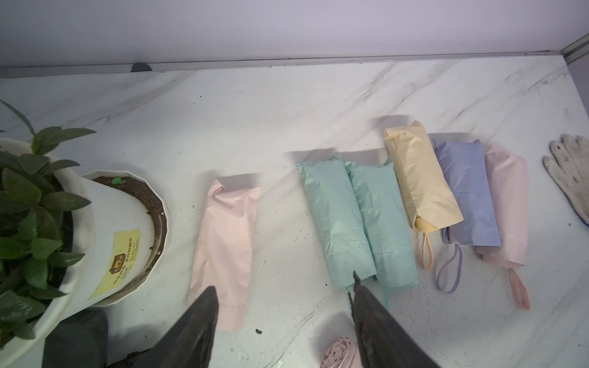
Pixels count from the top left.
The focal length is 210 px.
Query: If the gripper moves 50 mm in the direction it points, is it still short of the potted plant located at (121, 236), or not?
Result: Yes.
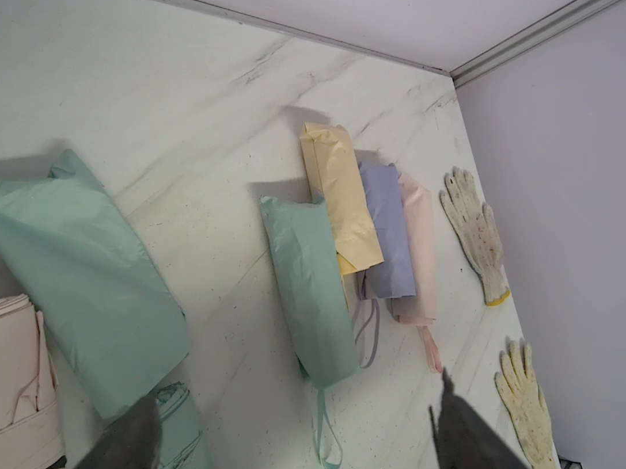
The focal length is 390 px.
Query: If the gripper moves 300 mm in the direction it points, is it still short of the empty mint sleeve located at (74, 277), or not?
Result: No.
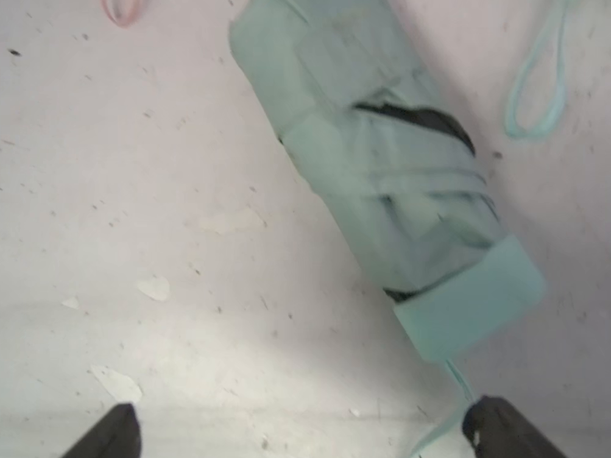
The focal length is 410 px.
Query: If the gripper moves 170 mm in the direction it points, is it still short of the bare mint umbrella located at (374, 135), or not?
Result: No.
